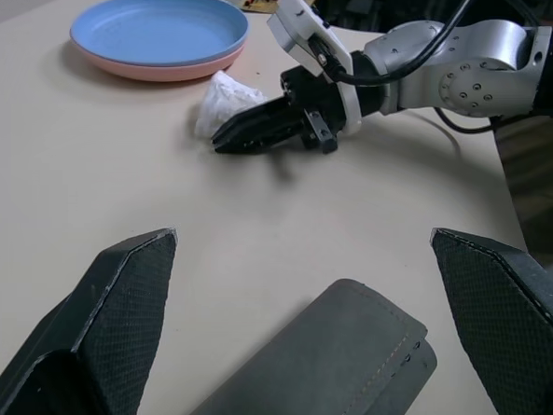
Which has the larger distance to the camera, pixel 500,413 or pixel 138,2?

Pixel 138,2

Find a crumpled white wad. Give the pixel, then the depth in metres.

223,98, 0.33m

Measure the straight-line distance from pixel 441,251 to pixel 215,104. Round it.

~0.27m

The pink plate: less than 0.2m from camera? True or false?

False

